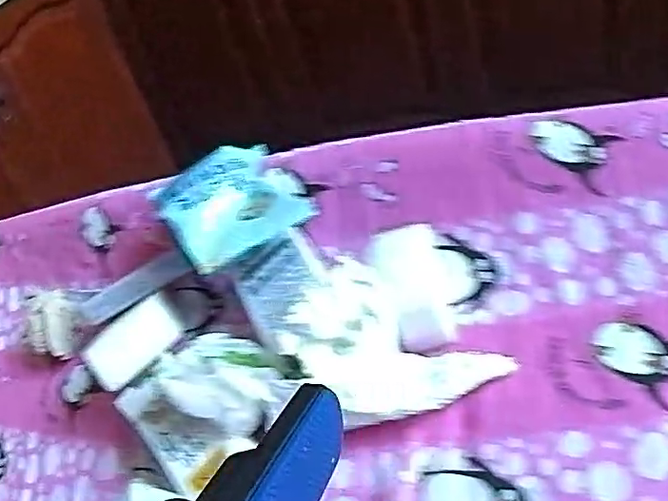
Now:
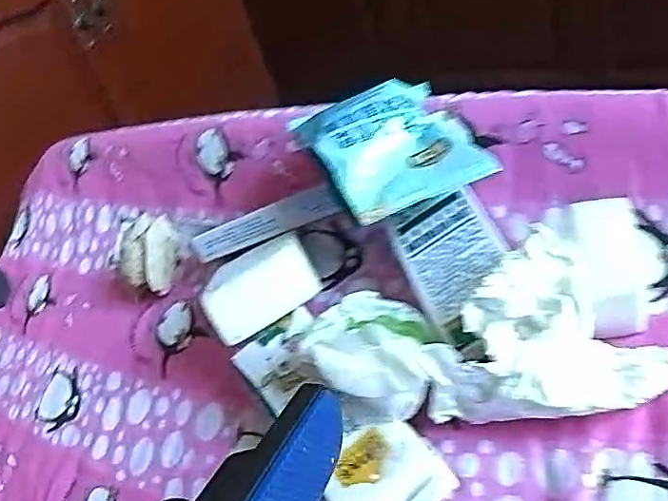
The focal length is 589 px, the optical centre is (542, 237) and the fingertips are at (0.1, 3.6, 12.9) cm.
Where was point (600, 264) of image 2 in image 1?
[401, 285]
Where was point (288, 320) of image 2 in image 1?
[156, 365]
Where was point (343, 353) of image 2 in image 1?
[188, 383]
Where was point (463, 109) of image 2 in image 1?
[293, 164]
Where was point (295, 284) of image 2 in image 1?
[160, 334]
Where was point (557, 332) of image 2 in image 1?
[363, 348]
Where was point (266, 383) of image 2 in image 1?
[141, 421]
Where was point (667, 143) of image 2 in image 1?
[470, 167]
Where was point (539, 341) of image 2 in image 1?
[348, 357]
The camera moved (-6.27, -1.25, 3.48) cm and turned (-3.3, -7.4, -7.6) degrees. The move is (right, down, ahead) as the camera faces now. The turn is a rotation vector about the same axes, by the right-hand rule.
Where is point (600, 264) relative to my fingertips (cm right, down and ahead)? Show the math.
Match in image 1: (401, 285)
Lens distortion: small
With the camera's turn undone = (401, 285) rotated by (3.3, 7.4, 7.6) degrees = (477, 237)
Parallax in x = 477 - 600 = -123 px
Pixels from centre = 477 - 542 = -65 px
Depth = (focal length * move right - pixels from centre * move ahead) / parallax = (589 * (-6.27) - (-65) * 3.48) / (-123) = (-3693.03 - (-226.2)) / (-123) = -3466.83 / (-123) = 28.2 cm
Right of the camera = (x - centre x) * depth / focal length = (600 - 542) * 28.2 / 589 = 2.8 cm
Down from the camera = (y - centre y) * depth / focal length = (264 - 237) * 28.2 / 589 = 1.3 cm
Offset = (right, down, depth) - fingertips = (2.8, 1.3, 28.2) - (0.1, 3.6, 12.9) = (2.7, -2.3, 15.3) cm
Would the fingertips close on that exact spot? no
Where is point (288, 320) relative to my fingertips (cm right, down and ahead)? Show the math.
Match in image 1: (156, 365)
Lens distortion: too large to triangulate
Estimated depth: about 27.5 cm
Right of the camera: about -12.8 cm
Down from the camera: about 4.2 cm
Offset = (right, down, depth) - fingertips = (-12.8, 4.2, 27.5) - (0.1, 3.6, 12.9) = (-12.9, 0.6, 14.6) cm
Would the fingertips close on that exact spot? no
